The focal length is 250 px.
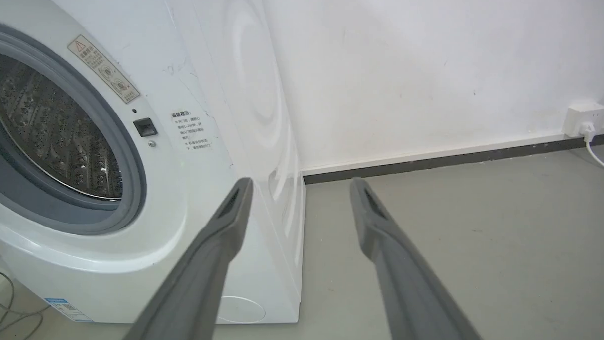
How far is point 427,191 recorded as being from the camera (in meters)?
0.790

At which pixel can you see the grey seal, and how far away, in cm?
(129, 193), 35.0 cm

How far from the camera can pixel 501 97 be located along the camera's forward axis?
74.4 cm

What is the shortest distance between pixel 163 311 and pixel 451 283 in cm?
64.7

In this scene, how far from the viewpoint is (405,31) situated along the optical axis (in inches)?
26.03

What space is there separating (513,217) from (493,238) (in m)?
0.100

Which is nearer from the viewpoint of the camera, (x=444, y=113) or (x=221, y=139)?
(x=221, y=139)

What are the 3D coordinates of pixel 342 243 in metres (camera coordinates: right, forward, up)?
(0.111, 0.691, -0.206)

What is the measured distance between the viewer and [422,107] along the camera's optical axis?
764mm

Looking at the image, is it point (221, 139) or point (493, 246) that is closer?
point (221, 139)

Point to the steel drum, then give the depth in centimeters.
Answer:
(44, 124), 47.7 centimeters

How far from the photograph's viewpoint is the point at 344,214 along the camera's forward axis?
77.9cm

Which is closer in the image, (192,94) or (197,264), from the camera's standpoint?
(197,264)

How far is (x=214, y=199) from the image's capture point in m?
0.326

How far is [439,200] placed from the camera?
75.2 cm

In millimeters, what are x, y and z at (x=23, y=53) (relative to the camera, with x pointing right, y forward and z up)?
(-311, 247, 131)

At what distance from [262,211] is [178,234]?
0.140 metres

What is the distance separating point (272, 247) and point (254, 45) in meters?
0.381

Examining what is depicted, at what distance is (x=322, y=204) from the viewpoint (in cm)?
83.9
